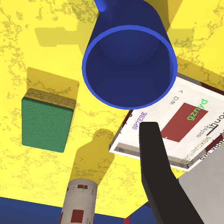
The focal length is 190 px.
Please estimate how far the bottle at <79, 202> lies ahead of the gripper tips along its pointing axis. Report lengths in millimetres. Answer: 117mm
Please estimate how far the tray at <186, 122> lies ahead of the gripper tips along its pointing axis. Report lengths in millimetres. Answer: 161mm
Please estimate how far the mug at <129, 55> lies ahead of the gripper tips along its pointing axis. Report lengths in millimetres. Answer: 155mm
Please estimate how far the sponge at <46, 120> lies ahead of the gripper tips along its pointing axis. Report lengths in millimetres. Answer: 137mm
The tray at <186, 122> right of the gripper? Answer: yes
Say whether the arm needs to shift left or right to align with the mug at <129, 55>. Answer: right
